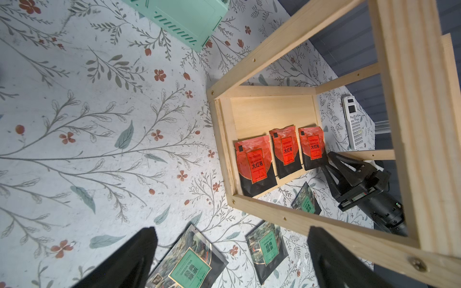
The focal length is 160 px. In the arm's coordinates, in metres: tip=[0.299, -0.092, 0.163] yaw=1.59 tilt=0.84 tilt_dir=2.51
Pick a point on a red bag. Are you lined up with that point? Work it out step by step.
Red bag: pixel (255, 167)
Going straight down, the gripper lands at: (167, 200)
Offset right in the image ≈ 0.131 m
Offset up in the image ≈ 0.042 m
Image right, in the arm's axes = (cos(yaw), sin(yaw)) = (cos(1.59), sin(1.59)) = (-0.019, 1.000)
Image up, in the arm's axes = (-sin(yaw), cos(yaw)) = (-1.000, -0.019)
Move = offset right · image right + offset up · image up = 0.131 · (-0.019, 1.000) + 0.042 · (-1.000, -0.019) = (-0.044, 0.130) m
Target = tip + move = (0.299, -0.092) + (-0.044, 0.130) = (0.255, 0.038) m
Distance to move = √((-0.044)² + 0.130²) = 0.137 m
Lined up (within 0.02 m)? 0.137 ≥ 0.02, so no
